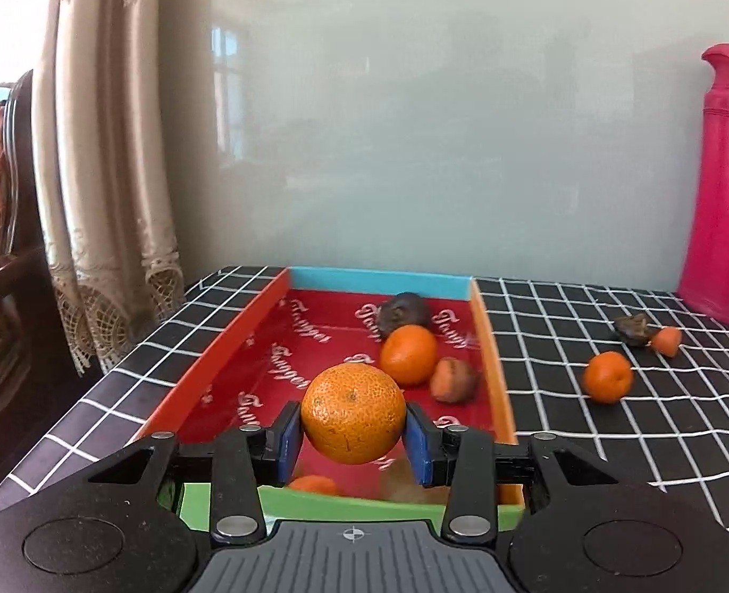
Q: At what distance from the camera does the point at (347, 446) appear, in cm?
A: around 11.5cm
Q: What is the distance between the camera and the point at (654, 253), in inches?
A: around 19.0in
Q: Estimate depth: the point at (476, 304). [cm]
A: around 30.6cm
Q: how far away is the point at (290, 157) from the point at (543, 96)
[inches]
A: around 14.1in
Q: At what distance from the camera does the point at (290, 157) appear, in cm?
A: around 53.0cm
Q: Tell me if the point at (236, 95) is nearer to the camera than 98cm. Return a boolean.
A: true
